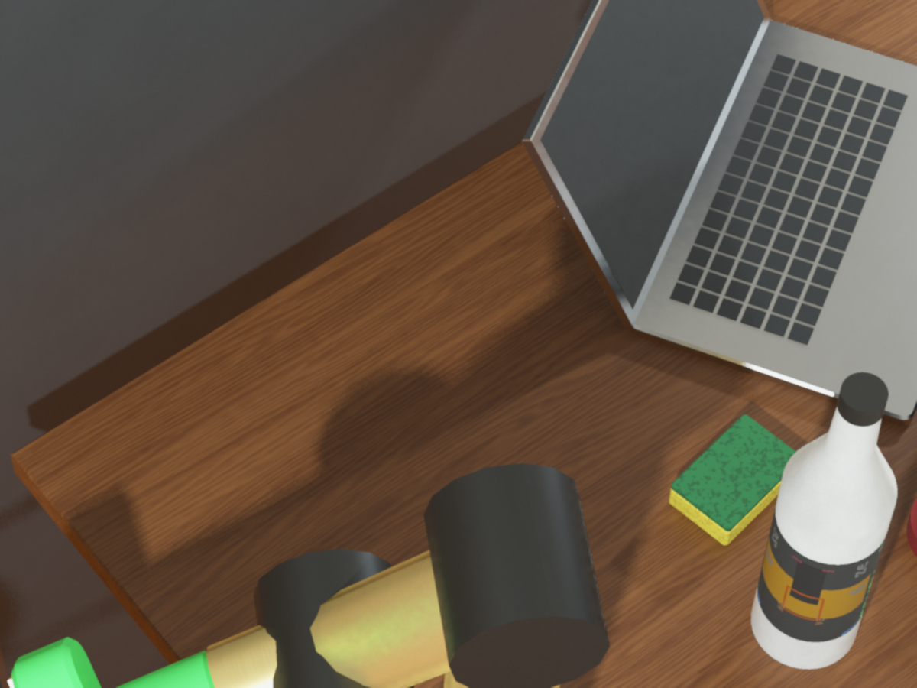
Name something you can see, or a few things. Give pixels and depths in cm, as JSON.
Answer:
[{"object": "bottle", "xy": [827, 534], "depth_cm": 180.0}, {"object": "laptop", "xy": [742, 189], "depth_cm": 217.5}]

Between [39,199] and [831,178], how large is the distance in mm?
626

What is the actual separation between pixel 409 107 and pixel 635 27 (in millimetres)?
241

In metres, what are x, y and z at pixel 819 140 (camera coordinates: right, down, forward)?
(0.288, -0.162, 2.204)

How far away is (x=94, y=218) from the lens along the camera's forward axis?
206.3cm

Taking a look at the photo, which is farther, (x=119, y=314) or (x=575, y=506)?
(x=119, y=314)

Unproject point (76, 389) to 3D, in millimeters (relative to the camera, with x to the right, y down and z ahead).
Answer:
(-306, 36, 2214)

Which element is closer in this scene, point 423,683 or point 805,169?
point 423,683

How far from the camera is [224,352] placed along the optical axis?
2093 millimetres

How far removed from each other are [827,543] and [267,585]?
383 mm

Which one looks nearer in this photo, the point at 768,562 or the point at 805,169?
the point at 768,562

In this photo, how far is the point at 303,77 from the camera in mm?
2115

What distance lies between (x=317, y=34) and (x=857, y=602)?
592mm

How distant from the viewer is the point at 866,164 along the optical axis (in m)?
2.19

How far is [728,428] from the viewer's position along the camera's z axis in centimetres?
203.5

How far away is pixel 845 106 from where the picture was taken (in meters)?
2.22

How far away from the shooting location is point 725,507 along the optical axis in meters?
2.00

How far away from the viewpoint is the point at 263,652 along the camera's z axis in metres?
1.65
